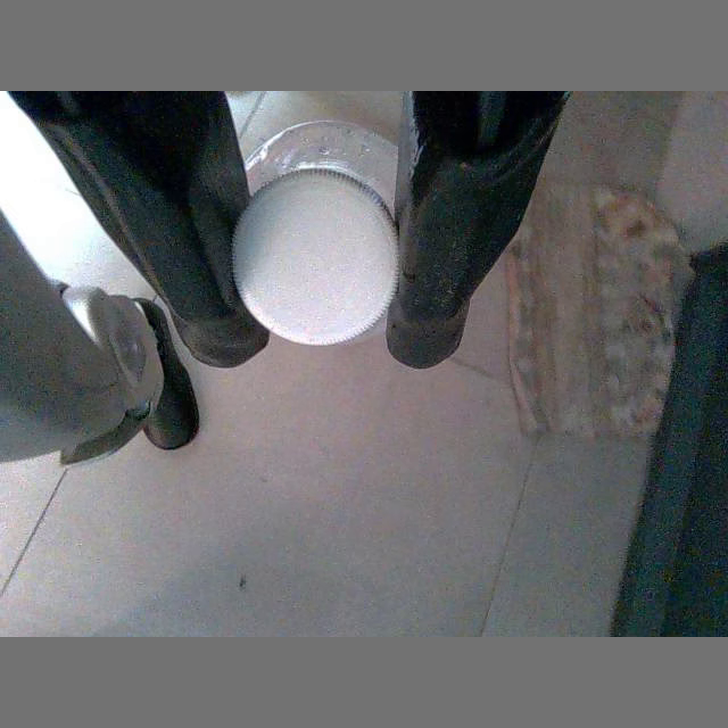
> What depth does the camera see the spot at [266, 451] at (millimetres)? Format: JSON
{"result_mm": 584}
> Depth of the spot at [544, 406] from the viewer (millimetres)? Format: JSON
{"result_mm": 643}
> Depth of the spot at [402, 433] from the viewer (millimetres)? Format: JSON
{"result_mm": 622}
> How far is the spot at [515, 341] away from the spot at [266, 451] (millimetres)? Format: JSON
{"result_mm": 375}
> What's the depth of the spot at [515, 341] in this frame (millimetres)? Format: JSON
{"result_mm": 658}
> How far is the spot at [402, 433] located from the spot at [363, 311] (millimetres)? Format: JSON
{"result_mm": 558}
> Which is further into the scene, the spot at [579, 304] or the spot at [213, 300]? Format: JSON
{"result": "spot at [579, 304]"}
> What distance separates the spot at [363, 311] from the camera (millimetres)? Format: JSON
{"result_mm": 76}
